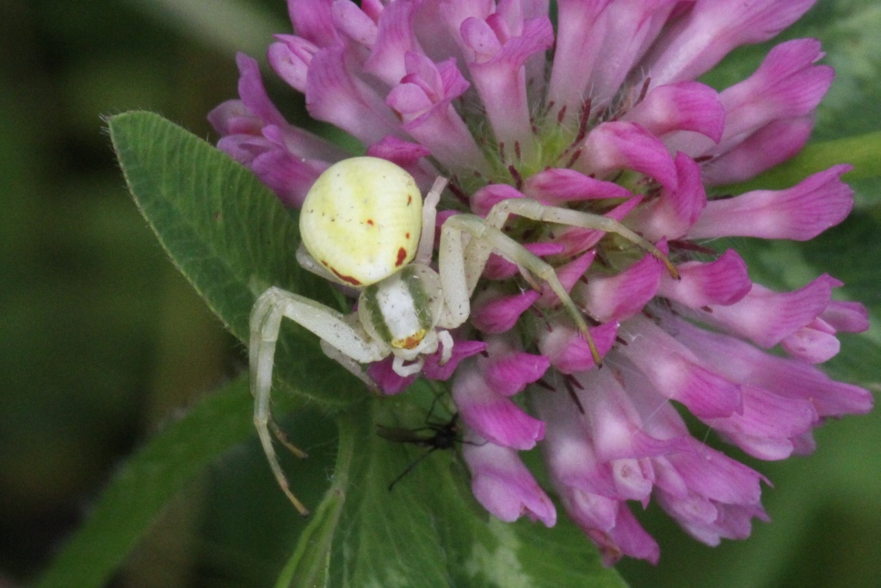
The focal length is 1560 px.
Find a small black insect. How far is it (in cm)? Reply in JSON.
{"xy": [424, 439], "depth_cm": 7.9}
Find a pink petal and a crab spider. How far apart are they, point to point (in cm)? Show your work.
Pink petal: pixel (780, 211), depth: about 7.7 cm
Crab spider: pixel (394, 277), depth: about 7.9 cm
Offset across the image: about 1.9 cm
Depth offset = 7.9 - 7.7 = 0.2 cm
Distance = sqrt(offset across the image^2 + depth offset^2) = sqrt(1.9^2 + 0.2^2) = 1.9 cm
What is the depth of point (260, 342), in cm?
7.4
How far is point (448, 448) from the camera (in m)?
0.079
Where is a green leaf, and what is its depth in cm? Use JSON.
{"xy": [224, 239], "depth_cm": 7.4}
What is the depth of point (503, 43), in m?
0.075
